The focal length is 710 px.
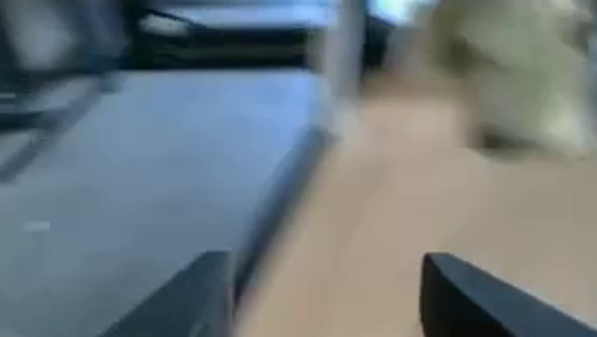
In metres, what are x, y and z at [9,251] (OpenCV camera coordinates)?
(-0.812, 0.231, 1.948)

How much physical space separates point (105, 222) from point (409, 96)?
1.515 m

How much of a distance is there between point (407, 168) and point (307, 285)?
138 mm

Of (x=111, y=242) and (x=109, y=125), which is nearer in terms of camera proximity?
(x=111, y=242)

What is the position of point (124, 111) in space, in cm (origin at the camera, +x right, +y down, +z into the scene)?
(-63.7, -20.7, 255.2)

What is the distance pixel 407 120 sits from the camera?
1.934ft

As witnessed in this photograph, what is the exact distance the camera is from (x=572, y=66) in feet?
1.076

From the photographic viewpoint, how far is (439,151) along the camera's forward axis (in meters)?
0.545

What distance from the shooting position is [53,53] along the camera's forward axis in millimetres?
3080

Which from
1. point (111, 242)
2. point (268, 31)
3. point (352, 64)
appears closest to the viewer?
point (352, 64)

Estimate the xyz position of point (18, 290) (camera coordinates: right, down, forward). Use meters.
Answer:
(-0.724, 0.313, 1.791)

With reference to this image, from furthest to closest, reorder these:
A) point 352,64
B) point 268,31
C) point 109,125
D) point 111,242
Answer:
point 109,125 > point 111,242 > point 268,31 > point 352,64

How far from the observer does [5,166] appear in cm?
238.0

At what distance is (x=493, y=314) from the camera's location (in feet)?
0.271

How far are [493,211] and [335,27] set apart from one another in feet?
0.743

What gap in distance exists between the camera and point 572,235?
444mm

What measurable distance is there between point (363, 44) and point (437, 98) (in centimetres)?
9.6

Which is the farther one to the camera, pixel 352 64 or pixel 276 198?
pixel 352 64

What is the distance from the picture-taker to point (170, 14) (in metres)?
0.754

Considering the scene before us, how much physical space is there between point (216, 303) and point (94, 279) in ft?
5.850

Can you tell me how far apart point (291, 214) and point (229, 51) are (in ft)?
0.925

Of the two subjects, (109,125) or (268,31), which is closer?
(268,31)

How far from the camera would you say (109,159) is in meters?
2.274
